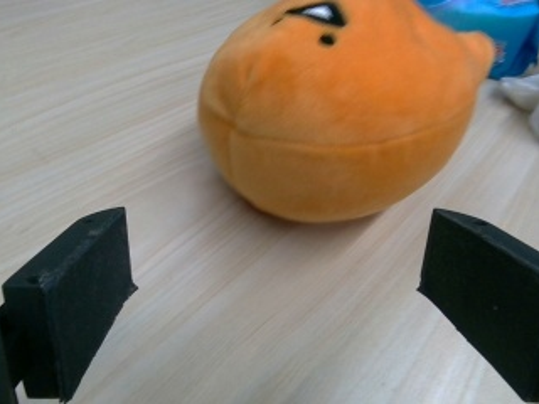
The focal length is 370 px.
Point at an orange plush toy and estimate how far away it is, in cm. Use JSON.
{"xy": [342, 81], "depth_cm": 13.0}
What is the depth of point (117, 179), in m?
0.21
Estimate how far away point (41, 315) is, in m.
0.06
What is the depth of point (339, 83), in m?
0.13
